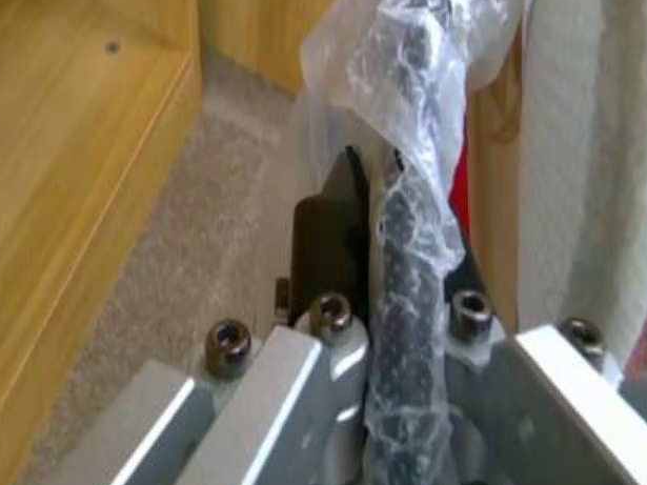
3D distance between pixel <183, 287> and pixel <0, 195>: 18 centimeters
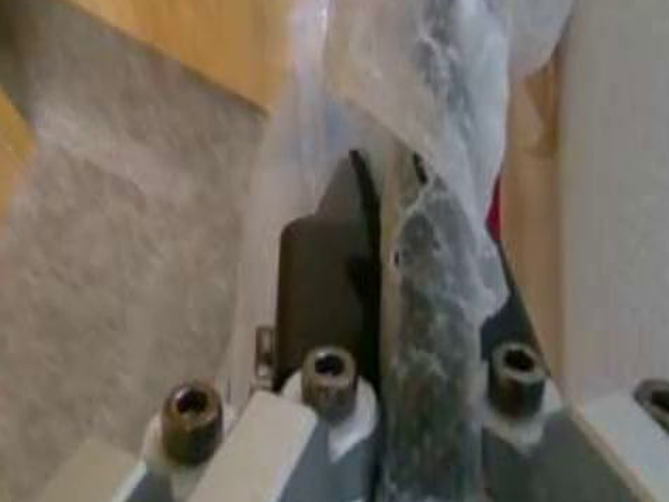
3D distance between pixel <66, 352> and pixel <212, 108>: 13 centimeters
